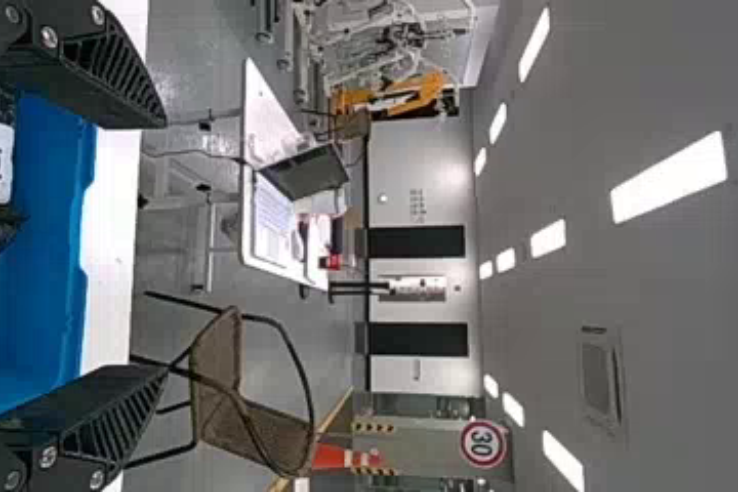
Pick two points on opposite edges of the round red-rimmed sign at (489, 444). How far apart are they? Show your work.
Actual span ≈ 42.7 cm
Edge pixels: (462, 444), (505, 444)
Apparent span = 505 − 462 = 43 px
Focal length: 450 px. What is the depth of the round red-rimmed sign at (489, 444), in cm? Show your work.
Depth = focal length × actual span ÷ apparent span = 450 × 42.7 ÷ 43 = 446.9 cm
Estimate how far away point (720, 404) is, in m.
2.42
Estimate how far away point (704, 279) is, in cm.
253.2
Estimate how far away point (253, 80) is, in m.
1.30
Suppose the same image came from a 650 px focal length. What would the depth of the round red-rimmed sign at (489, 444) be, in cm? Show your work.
Depth = focal length × actual span ÷ apparent span = 650 × 42.7 ÷ 43 = 645.5 cm
